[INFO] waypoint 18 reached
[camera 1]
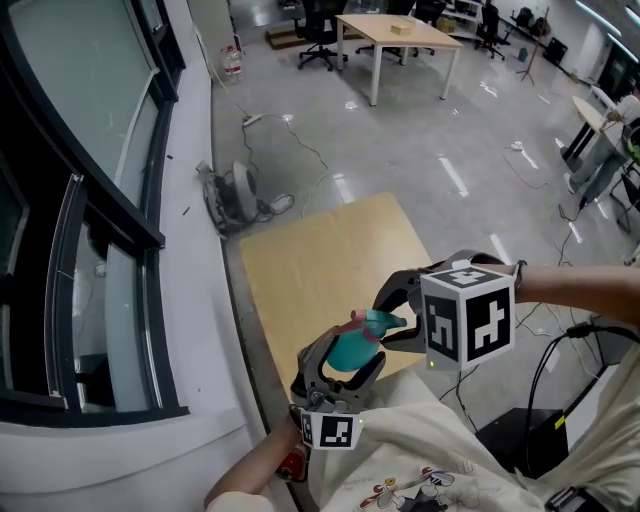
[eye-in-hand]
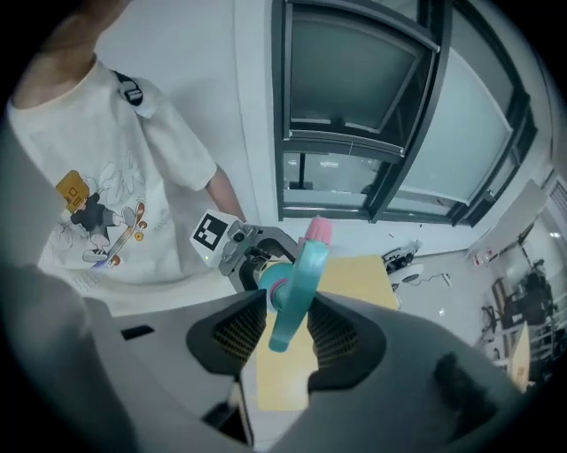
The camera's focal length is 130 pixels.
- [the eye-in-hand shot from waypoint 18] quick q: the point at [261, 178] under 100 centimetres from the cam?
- Yes
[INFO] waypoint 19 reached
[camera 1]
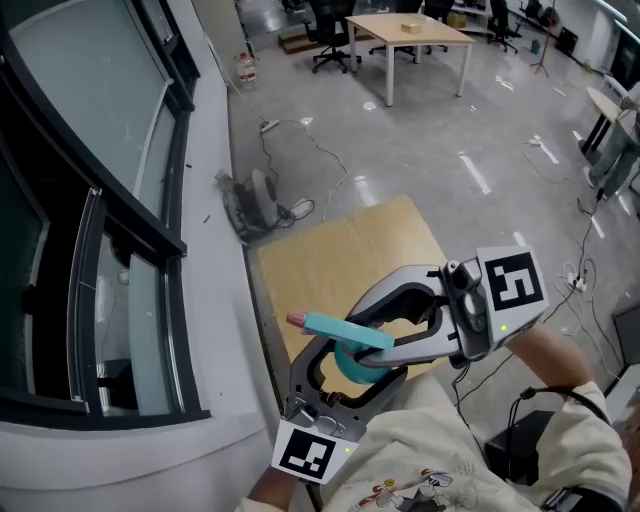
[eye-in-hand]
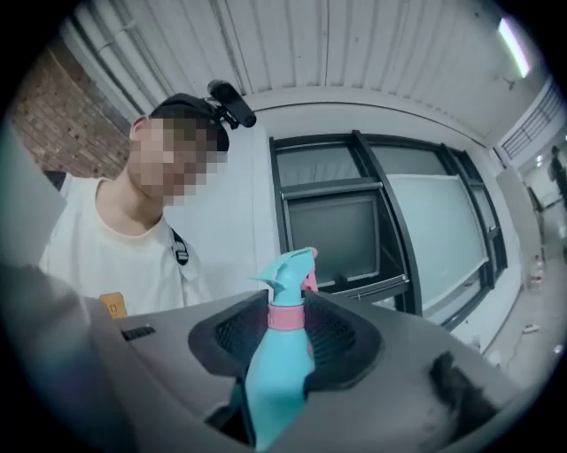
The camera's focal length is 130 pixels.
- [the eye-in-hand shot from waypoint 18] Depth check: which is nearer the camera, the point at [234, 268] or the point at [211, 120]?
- The point at [234, 268]
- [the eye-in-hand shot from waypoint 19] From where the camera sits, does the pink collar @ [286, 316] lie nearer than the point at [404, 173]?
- Yes
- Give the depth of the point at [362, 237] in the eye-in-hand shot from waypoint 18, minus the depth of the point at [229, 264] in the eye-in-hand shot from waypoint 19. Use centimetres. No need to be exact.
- 51 centimetres
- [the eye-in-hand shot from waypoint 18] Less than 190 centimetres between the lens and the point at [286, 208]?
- Yes
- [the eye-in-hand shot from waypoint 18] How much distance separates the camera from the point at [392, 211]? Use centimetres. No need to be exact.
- Around 128 centimetres
